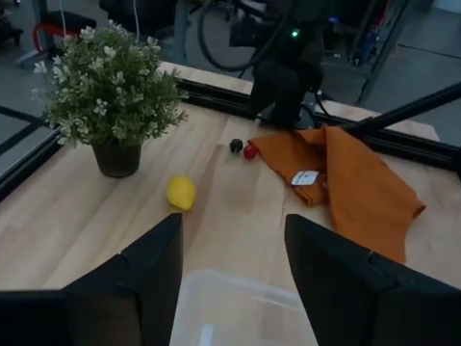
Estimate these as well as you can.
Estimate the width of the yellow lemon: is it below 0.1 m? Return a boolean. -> true
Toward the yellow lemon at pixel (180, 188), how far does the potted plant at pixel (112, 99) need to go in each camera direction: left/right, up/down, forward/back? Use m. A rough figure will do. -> right by 0.08 m; down by 0.11 m; forward by 0.08 m
